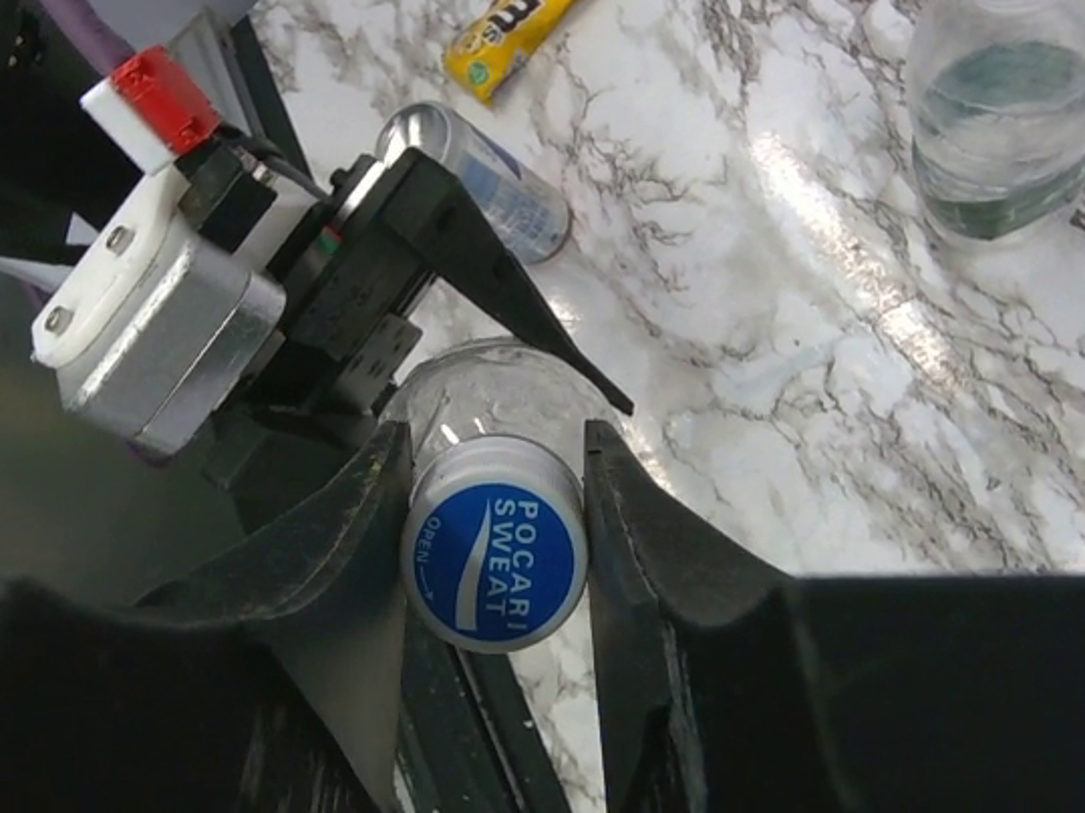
[request] Estimate the blue-and-white cap @ column 496, row 536's real width, not how big it looks in the image. [centimeters] Answer in a sentence.
[reply] That'd be about 2.7 cm.
[request] What's the distance to the blue-and-white cap @ column 496, row 536 from the camera position, in centimeters? Tell me briefly.
[reply] Depth: 11.8 cm.
[request] Depth of the can @ column 522, row 208 from the viewer, in centimeters? Tell me briefly.
[reply] 44.5 cm or so.
